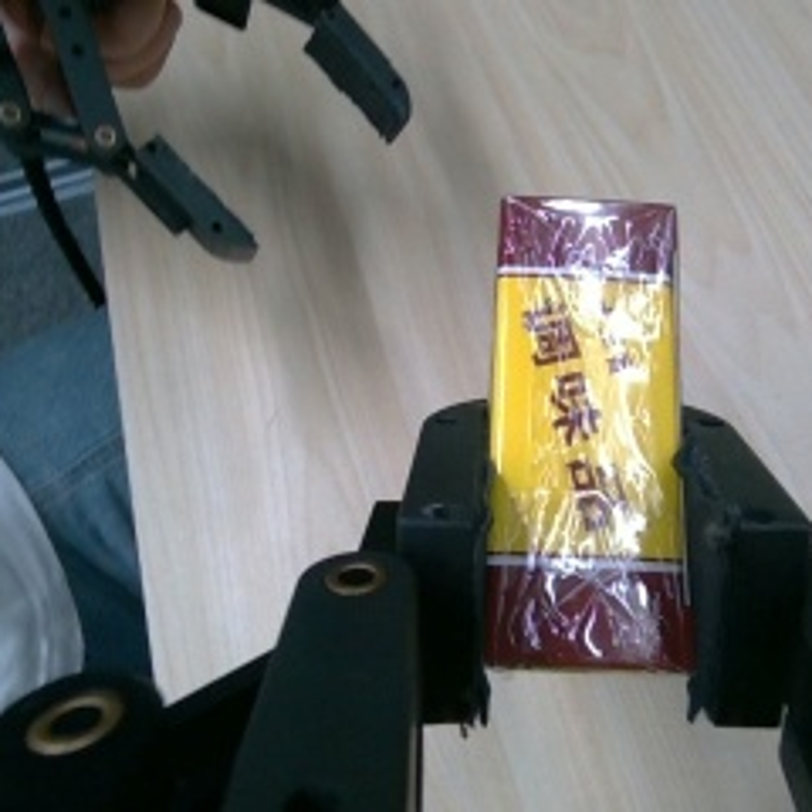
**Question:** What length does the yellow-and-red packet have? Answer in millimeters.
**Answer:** 62

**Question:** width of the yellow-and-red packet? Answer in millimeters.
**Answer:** 23

